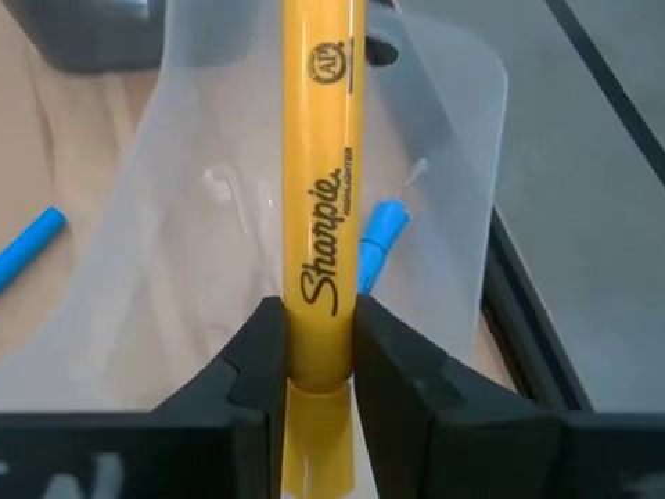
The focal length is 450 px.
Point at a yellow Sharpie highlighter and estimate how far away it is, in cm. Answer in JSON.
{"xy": [322, 90], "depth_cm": 9.1}
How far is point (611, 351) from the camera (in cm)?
115.0
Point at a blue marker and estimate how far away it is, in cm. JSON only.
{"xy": [6, 268], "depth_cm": 20.8}
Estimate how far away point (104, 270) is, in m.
0.222
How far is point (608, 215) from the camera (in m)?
1.263
